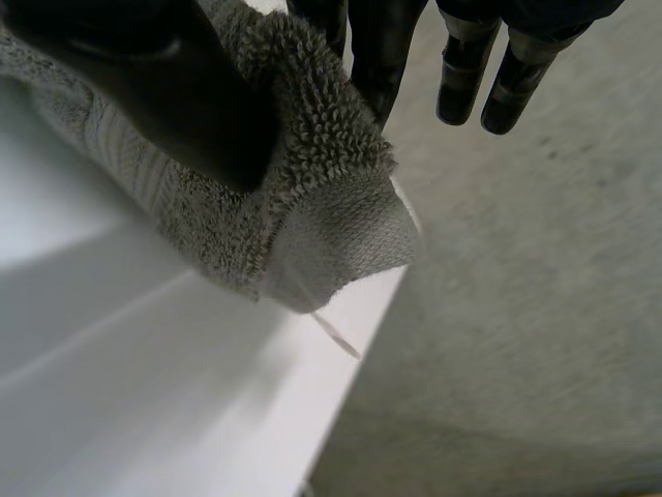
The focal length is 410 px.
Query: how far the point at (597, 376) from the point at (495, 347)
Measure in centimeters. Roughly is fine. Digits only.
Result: 15
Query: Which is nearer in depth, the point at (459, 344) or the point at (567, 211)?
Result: point at (567, 211)
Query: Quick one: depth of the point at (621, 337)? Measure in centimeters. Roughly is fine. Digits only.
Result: 60
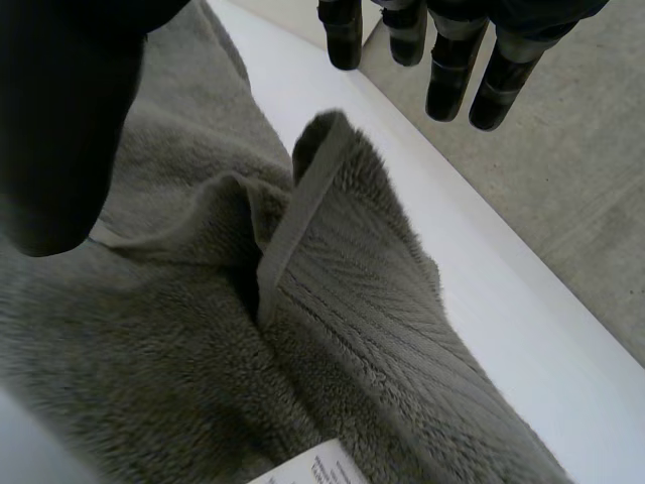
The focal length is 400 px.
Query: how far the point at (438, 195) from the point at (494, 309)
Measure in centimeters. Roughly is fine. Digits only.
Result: 20
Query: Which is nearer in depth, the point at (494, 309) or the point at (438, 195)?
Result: point at (494, 309)
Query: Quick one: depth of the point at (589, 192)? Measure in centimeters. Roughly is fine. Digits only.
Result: 56
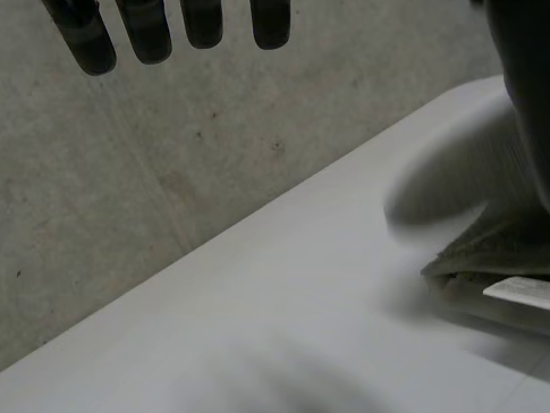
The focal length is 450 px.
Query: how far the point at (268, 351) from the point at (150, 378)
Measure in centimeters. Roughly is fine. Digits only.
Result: 12
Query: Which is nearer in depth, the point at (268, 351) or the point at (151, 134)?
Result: point at (268, 351)
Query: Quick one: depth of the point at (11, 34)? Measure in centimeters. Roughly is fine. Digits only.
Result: 57
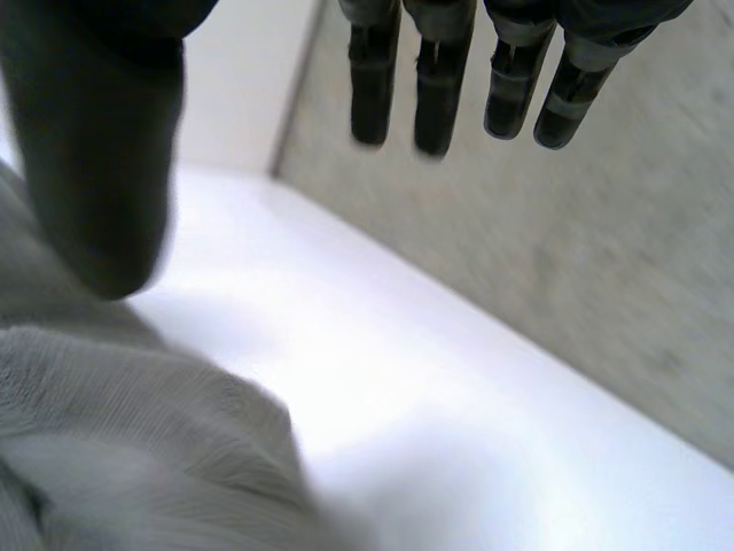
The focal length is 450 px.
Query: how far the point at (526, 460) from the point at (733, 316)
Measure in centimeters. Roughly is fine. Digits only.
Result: 31
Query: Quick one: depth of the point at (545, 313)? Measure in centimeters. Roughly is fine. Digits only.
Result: 61
